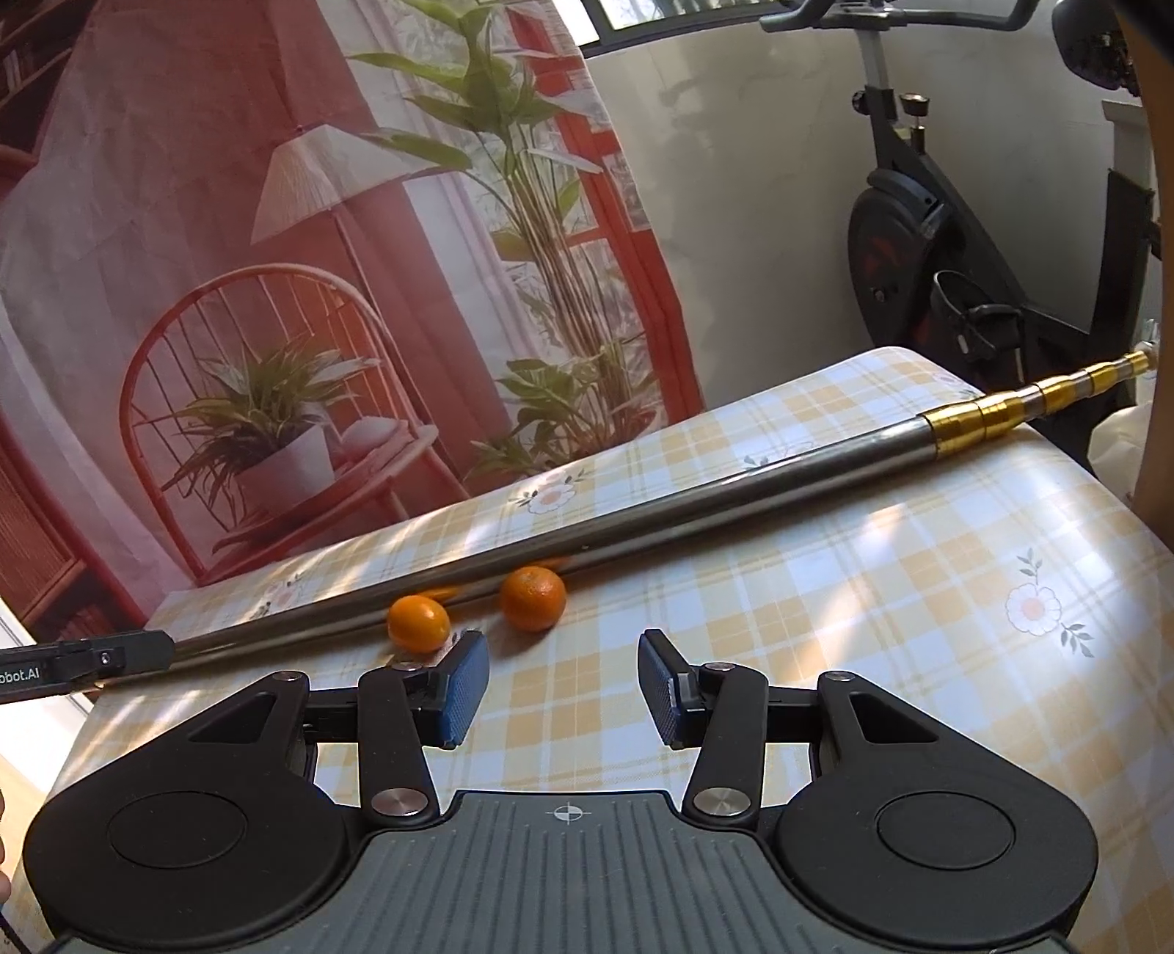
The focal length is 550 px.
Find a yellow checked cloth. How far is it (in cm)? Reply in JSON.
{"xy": [988, 584], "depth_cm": 19.9}
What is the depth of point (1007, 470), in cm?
24.3
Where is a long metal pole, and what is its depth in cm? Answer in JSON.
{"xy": [931, 435], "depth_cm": 26.5}
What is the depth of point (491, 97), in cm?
64.5
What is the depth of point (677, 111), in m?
0.999
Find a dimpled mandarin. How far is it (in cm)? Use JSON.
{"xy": [417, 621], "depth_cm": 31.1}
